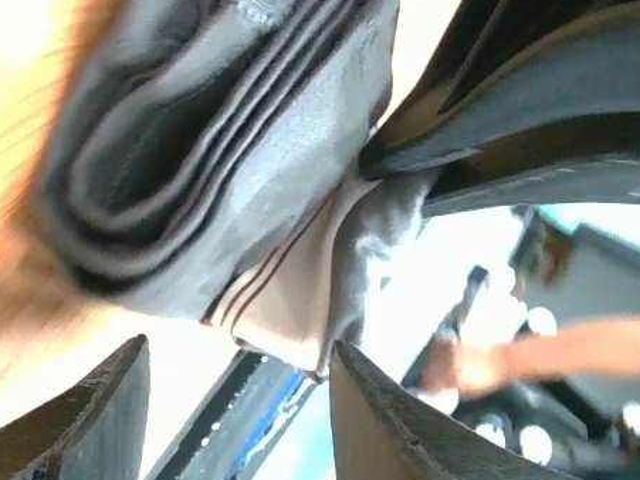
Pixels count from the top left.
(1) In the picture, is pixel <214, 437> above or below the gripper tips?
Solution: below
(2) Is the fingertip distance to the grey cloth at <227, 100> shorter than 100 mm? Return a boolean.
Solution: true
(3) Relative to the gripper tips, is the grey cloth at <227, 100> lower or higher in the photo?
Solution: higher
